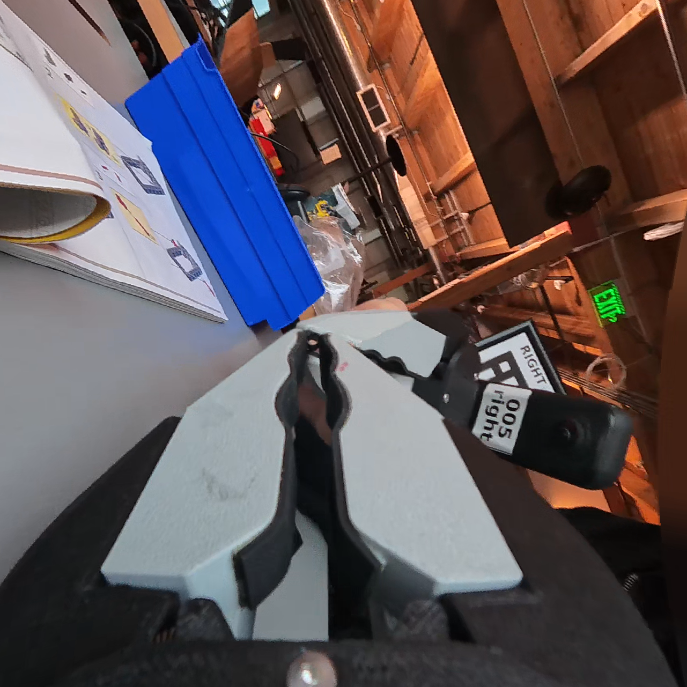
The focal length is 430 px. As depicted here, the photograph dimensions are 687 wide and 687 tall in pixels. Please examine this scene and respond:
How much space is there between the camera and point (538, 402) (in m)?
0.248

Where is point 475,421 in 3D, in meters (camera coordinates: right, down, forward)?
(0.082, 0.051, 0.276)

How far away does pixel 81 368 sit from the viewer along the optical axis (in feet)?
0.558

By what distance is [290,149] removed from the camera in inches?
203.16

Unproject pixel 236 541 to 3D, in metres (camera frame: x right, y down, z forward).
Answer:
(-0.017, 0.032, 0.066)

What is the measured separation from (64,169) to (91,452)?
0.099 metres

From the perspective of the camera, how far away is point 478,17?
12.933 feet

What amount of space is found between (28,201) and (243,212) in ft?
1.065

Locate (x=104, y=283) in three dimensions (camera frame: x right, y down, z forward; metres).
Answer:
(-0.127, -0.030, 0.223)

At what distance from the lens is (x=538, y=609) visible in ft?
0.195

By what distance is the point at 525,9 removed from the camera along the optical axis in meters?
3.866

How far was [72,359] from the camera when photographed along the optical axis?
0.169 m

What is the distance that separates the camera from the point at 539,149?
13.463ft

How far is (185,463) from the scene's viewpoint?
8.0cm
